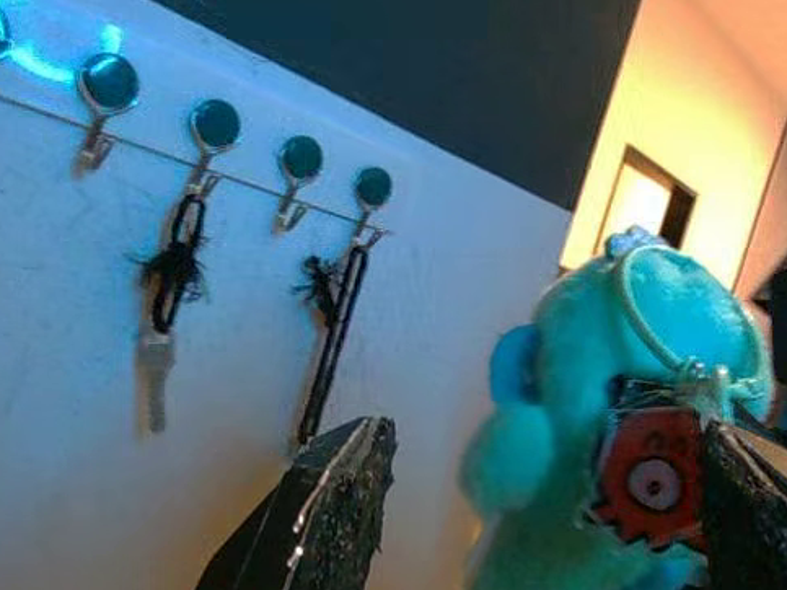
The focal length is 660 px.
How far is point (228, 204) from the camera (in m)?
0.281
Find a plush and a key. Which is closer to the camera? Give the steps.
Plush: pixel (541, 569), depth ≈ 15.1 cm
Key: pixel (153, 346), depth ≈ 26.7 cm
Depths: 15.1 < 26.7
Answer: plush
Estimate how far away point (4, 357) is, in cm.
23.3
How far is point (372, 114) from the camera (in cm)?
32.2
